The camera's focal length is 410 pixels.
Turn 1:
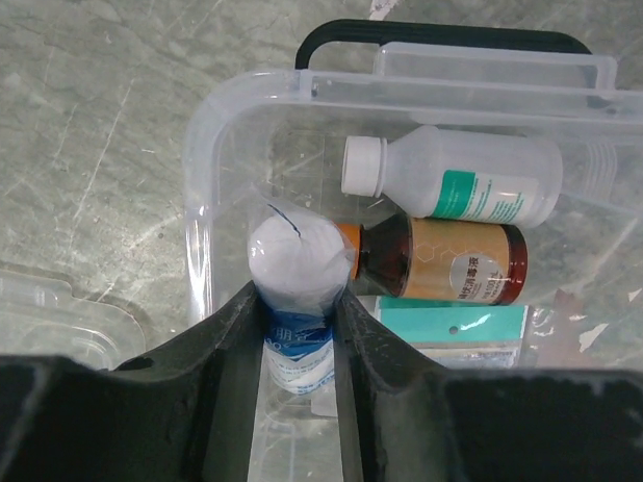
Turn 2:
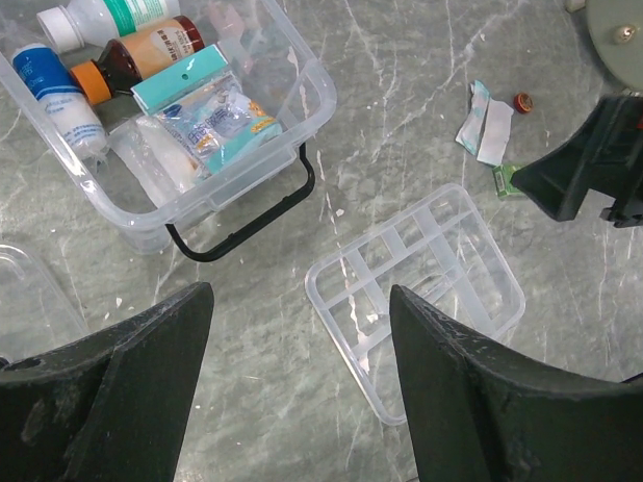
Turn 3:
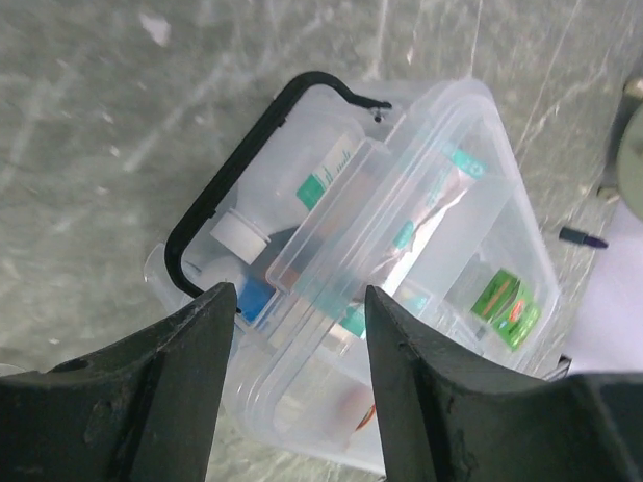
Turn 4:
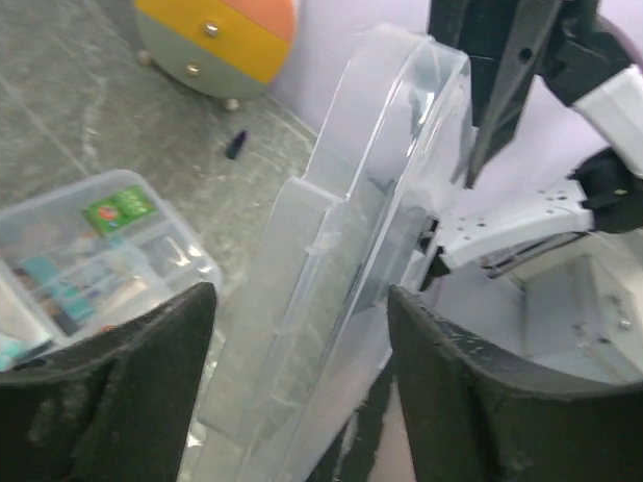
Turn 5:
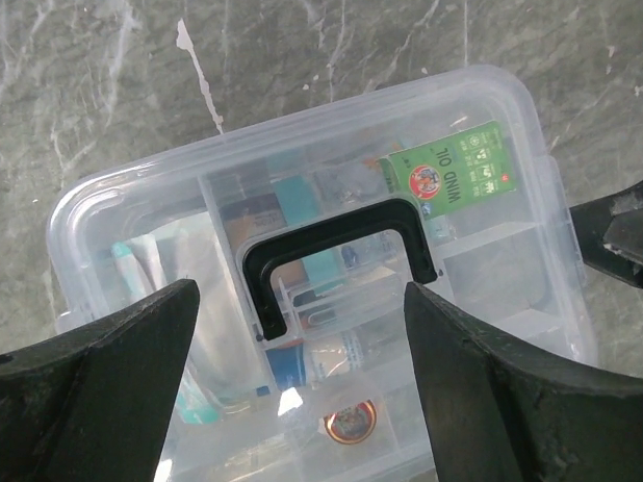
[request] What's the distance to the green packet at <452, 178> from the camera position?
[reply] 18.6 cm
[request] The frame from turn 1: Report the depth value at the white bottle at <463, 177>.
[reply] 18.6 cm
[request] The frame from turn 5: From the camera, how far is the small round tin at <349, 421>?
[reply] 19.5 cm
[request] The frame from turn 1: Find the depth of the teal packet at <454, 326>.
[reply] 21.2 cm
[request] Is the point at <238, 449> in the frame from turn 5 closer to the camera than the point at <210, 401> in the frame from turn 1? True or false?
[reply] false
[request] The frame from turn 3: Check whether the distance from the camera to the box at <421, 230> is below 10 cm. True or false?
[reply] false
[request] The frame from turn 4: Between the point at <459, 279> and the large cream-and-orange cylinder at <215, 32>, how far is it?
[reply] 65.1 cm
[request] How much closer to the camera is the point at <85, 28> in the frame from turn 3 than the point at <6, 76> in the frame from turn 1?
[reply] 4.0 cm
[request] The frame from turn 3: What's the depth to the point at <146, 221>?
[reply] 21.9 cm
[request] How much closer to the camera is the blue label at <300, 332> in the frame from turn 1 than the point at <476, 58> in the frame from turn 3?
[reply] 20.0 cm
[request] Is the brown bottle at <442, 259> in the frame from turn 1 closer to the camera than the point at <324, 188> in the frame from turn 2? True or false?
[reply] true
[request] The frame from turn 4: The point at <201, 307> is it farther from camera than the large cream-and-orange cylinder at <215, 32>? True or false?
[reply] false
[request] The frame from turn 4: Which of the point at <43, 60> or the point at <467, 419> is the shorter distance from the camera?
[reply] the point at <467, 419>
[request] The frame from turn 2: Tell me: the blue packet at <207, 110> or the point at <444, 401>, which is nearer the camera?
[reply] the point at <444, 401>
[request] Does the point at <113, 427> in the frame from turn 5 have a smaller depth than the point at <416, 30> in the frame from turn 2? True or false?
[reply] true
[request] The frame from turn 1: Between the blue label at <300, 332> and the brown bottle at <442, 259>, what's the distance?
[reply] 9.0 cm
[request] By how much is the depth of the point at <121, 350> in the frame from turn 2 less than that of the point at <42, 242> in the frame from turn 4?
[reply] 25.7 cm
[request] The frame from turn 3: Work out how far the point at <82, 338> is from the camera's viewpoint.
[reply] 21.8 cm
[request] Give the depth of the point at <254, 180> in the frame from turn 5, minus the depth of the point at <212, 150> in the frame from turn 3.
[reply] -6.3 cm
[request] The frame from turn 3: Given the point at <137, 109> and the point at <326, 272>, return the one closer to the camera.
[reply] the point at <326, 272>
